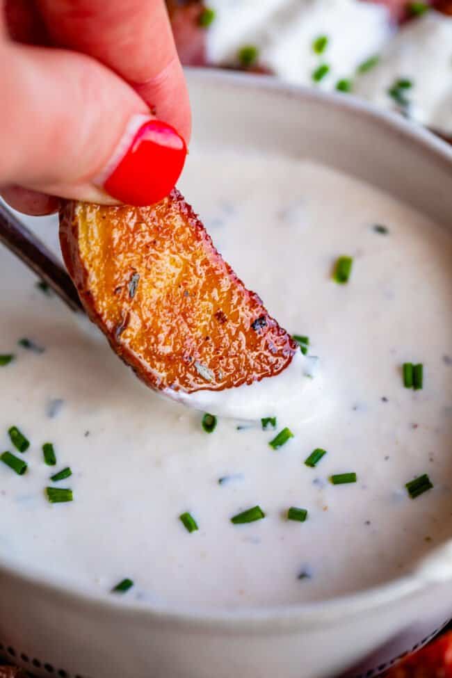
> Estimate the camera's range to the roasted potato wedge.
0.212m, roughly.
